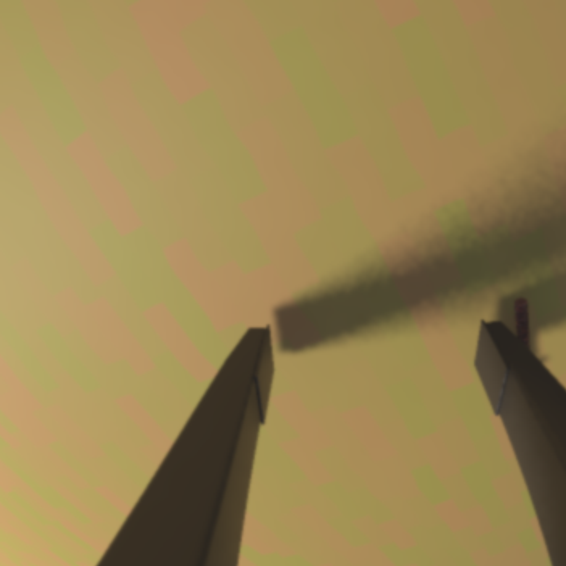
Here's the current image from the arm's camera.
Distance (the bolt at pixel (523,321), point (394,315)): 4 centimetres
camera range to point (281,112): 10 centimetres
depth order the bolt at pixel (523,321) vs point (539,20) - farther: the bolt at pixel (523,321)
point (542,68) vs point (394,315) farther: point (394,315)
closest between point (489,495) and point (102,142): point (102,142)
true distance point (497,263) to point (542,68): 5 centimetres
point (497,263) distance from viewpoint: 11 centimetres
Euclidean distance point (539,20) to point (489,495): 17 centimetres
